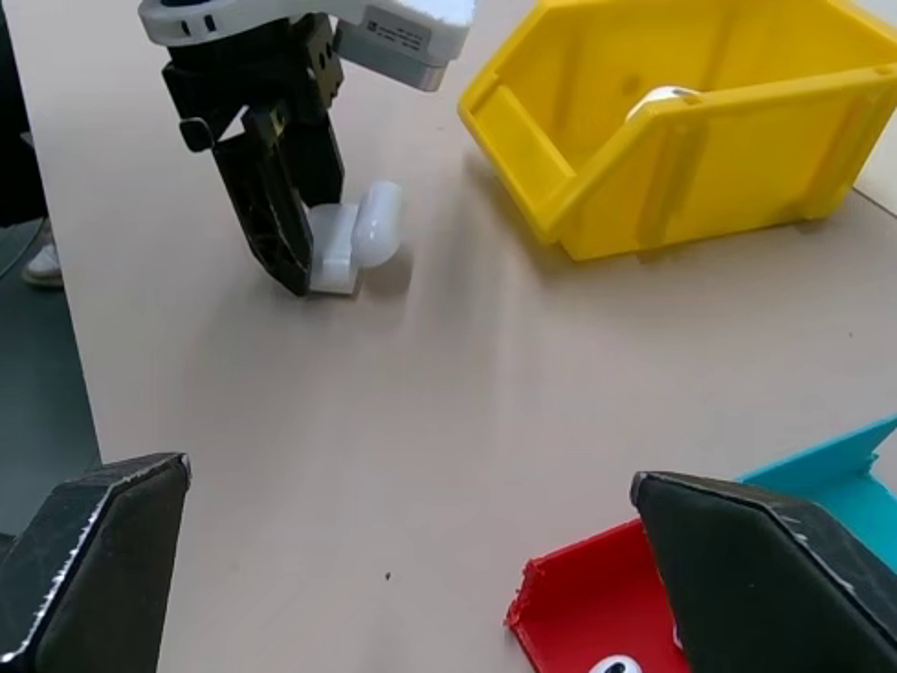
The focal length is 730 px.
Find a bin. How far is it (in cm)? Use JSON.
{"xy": [703, 149], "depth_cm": 28.6}
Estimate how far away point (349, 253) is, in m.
0.31
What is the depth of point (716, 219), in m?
0.32
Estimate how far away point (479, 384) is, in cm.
28.4
